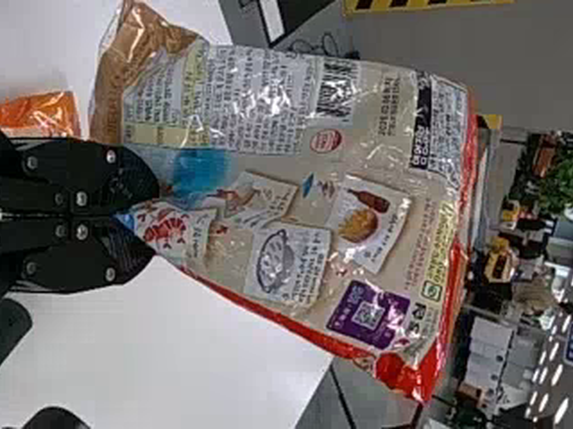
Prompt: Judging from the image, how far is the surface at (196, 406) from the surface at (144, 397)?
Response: 12.6 centimeters

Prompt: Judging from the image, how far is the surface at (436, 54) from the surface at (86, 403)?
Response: 203.9 centimeters

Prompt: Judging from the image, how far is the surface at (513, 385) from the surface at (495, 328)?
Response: 189.9 centimeters

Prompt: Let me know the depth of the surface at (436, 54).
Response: 192.9 centimeters

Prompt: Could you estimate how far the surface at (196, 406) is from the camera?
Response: 64.3 centimeters

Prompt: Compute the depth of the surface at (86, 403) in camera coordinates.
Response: 47.1 centimeters

